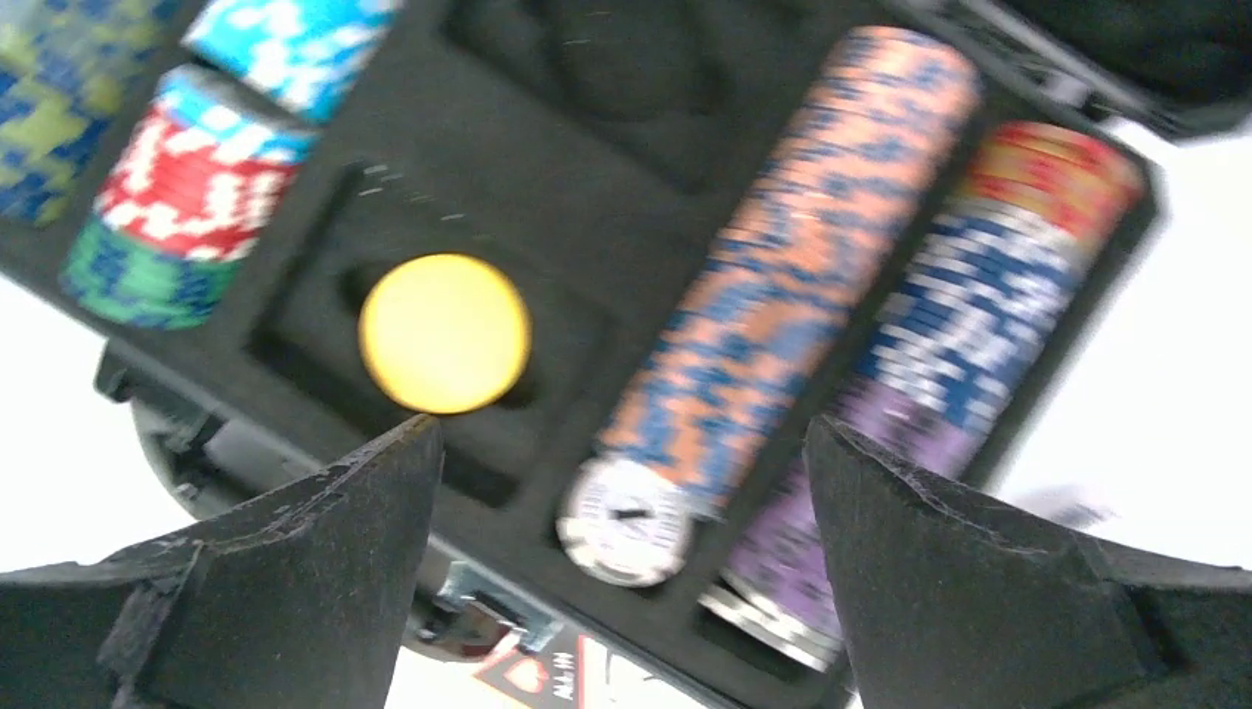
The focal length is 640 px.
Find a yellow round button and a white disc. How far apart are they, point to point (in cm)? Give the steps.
Yellow round button: at (445, 334), depth ≈ 19.6 cm
White disc: at (626, 517), depth ≈ 18.6 cm
Offset across the image ≈ 7.8 cm
Depth offset = 19.6 - 18.6 = 1.0 cm
Total distance = sqrt(offset across the image^2 + depth offset^2) = sqrt(7.8^2 + 1.0^2) = 7.9 cm
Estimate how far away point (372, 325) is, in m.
0.195
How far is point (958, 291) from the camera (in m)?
0.173
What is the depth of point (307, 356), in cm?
19.2
